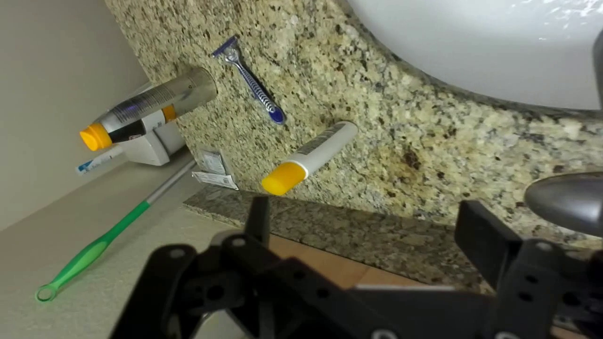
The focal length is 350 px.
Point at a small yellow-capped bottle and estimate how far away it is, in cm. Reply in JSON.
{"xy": [327, 146], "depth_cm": 33.8}
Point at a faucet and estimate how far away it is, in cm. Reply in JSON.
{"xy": [566, 203], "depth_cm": 24.4}
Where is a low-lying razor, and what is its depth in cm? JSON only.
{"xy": [255, 84], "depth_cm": 44.3}
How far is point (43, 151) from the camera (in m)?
1.491
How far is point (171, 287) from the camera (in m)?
0.091
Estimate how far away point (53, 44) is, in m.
1.440
